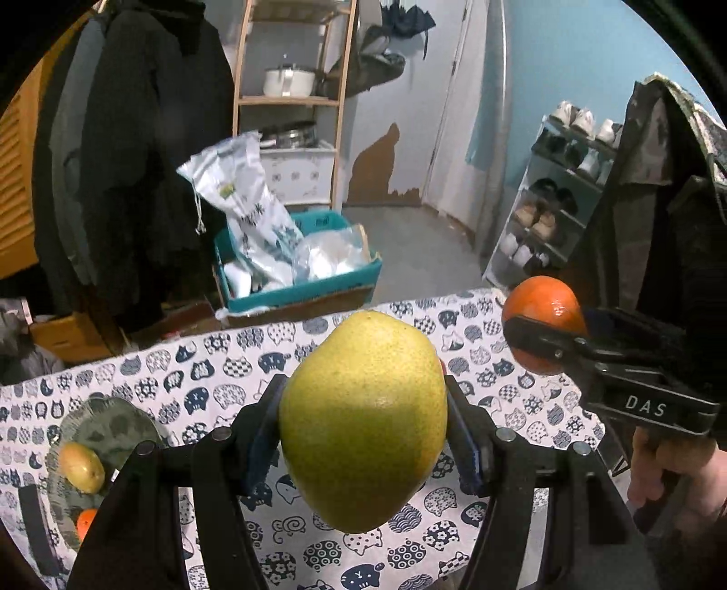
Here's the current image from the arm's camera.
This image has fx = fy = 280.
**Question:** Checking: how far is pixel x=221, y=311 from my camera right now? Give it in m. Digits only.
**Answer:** 0.509

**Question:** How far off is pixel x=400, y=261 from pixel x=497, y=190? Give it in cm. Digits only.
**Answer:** 70.1

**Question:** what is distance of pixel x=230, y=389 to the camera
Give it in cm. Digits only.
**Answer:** 32.4

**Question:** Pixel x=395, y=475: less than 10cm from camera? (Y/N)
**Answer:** Y.

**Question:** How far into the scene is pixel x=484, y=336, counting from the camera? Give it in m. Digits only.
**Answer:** 0.496

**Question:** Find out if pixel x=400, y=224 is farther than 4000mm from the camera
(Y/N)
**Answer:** N.

